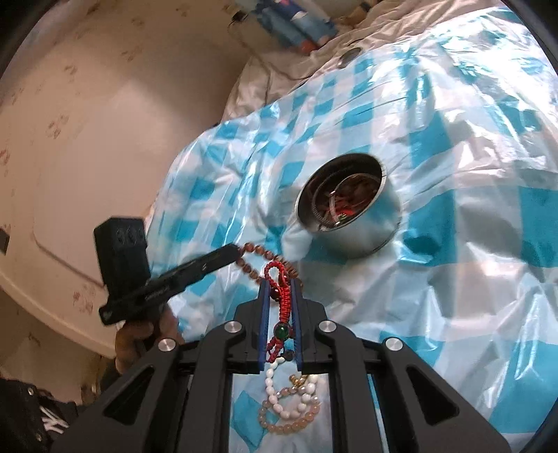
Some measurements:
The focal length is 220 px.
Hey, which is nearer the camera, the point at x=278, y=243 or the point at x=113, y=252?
point at x=113, y=252
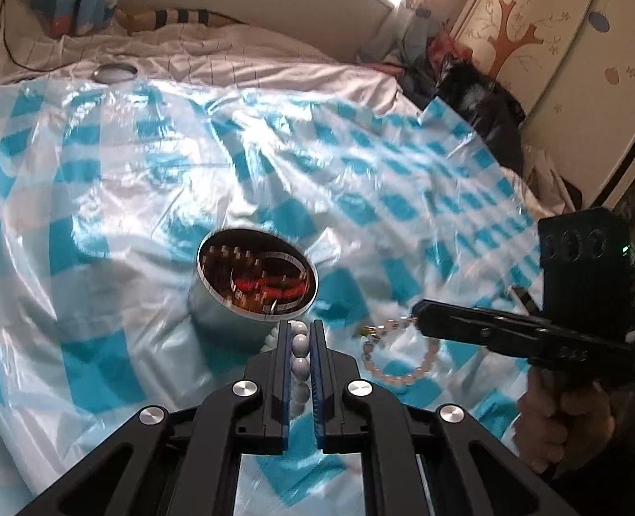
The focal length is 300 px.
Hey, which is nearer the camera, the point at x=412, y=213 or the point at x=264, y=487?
point at x=264, y=487
